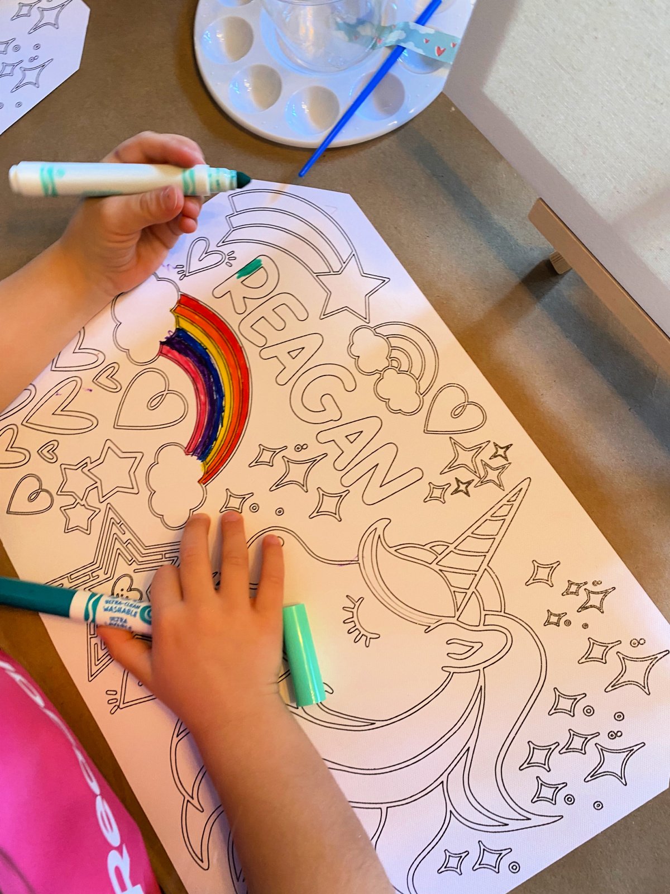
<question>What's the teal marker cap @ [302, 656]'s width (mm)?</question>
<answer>14 millimetres</answer>
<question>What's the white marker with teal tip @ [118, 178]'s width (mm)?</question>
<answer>14 millimetres</answer>
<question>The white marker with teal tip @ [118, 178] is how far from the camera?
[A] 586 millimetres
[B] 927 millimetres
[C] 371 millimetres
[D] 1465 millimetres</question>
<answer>C</answer>
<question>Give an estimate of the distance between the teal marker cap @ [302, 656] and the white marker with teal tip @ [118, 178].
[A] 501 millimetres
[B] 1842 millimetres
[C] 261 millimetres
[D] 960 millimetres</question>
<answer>C</answer>
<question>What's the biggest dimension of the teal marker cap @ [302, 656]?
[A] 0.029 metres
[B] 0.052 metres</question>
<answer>B</answer>
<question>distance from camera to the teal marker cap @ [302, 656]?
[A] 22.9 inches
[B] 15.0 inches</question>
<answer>B</answer>
